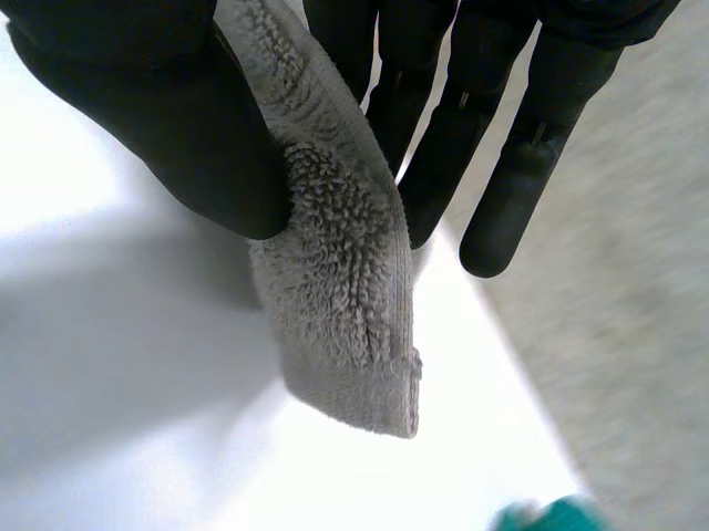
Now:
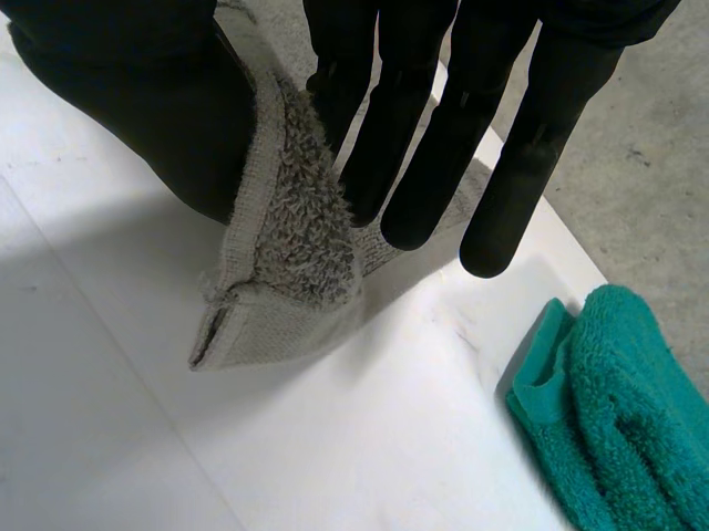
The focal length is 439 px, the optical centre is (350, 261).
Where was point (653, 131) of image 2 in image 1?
[625, 315]
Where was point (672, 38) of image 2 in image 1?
[650, 235]
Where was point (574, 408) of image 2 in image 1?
out of view
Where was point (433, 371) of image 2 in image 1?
out of view
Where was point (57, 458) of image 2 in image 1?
out of view
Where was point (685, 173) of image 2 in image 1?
[652, 364]
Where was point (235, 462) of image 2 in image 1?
out of view
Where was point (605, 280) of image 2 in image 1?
[563, 455]
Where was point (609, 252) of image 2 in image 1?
[571, 425]
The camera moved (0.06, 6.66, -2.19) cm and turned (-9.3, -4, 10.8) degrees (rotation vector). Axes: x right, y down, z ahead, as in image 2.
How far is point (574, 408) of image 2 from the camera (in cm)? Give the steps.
In image 1: out of view, so can't triangulate
Estimated depth ≈ 19.8 cm
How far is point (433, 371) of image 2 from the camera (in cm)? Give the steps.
In image 1: out of view, so can't triangulate
Estimated depth ≈ 20.2 cm
